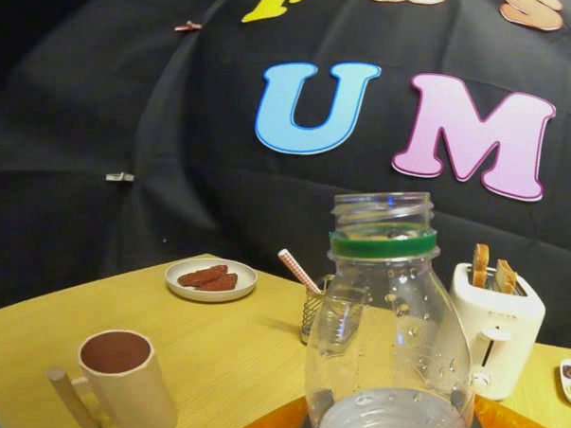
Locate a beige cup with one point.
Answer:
(126,383)

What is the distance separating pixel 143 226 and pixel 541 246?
1182mm

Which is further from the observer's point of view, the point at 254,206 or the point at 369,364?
the point at 254,206

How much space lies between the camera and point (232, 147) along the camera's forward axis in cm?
87.3

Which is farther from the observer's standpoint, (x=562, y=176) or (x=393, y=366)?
(x=562, y=176)

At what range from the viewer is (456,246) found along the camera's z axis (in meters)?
0.574

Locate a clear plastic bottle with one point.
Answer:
[390,343]

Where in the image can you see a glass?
(330,315)

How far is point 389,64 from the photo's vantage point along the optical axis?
653 mm

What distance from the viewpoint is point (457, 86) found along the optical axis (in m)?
0.574

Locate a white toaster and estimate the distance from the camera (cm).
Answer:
[498,333], 24.5 cm

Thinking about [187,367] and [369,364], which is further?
[187,367]

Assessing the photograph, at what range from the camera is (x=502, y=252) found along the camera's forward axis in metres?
0.523

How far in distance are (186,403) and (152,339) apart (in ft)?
0.525

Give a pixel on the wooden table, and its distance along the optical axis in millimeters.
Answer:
(228,361), 370 millimeters

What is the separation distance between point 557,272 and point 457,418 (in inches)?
25.35

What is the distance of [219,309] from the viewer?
0.538m

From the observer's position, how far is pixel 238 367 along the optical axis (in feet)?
1.166

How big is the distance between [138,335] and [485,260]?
40.5cm

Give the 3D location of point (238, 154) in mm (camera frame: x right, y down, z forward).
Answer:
(-142, -190, 861)

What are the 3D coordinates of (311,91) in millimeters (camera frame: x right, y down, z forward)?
(38, -363, 751)

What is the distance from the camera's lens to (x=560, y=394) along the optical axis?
23.0 centimetres
